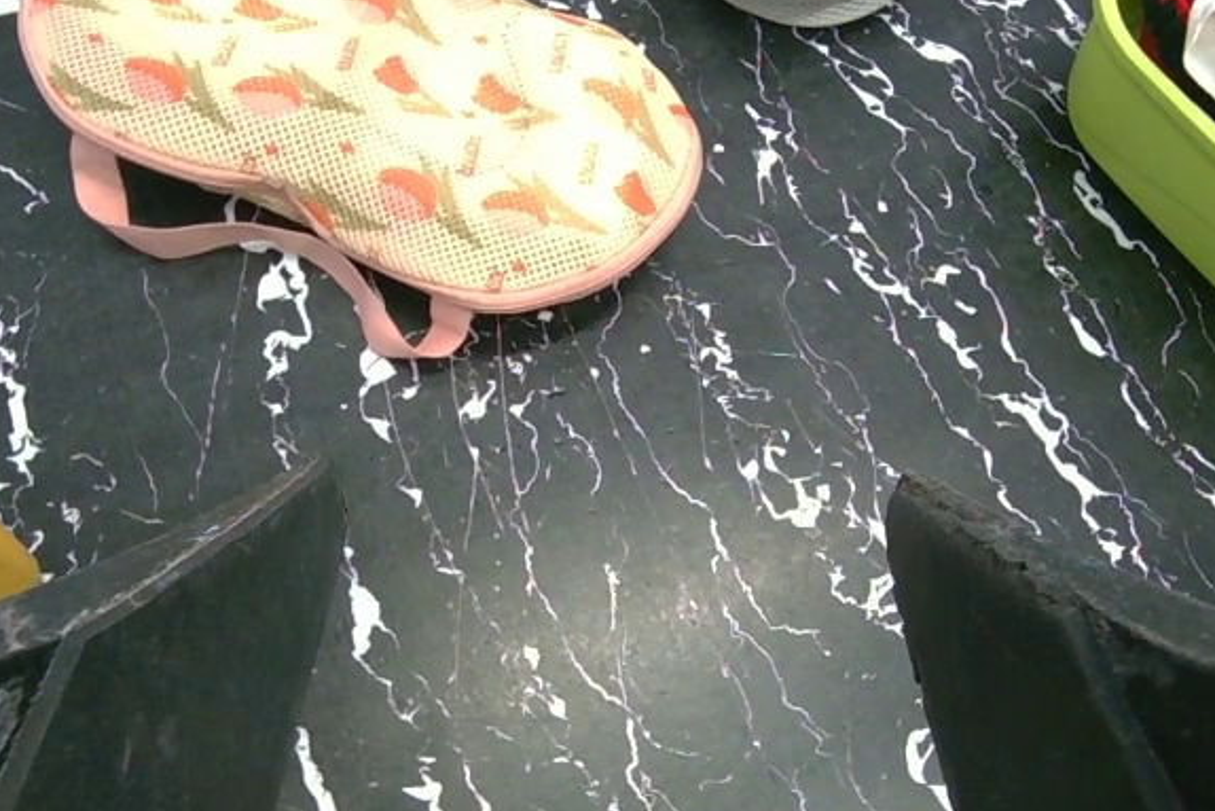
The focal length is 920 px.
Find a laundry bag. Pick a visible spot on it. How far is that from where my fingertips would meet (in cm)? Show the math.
Where the fingertips would meet: pixel (610, 497), depth ≈ 14.9 cm
Laundry bag: pixel (261, 56), depth ≈ 39.9 cm
Forward = object depth - fingertip depth = 39.9 - 14.9 = 25.0 cm
Right of the fingertips ≈ -15.7 cm
Down from the fingertips ≈ -16.2 cm
Straight-line distance = √(forward² + right² + down²) = √(25.0² + (-15.7)² + (-16.2)²) = 33.7 cm
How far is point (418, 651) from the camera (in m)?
0.358
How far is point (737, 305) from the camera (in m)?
0.440
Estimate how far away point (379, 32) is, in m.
0.410
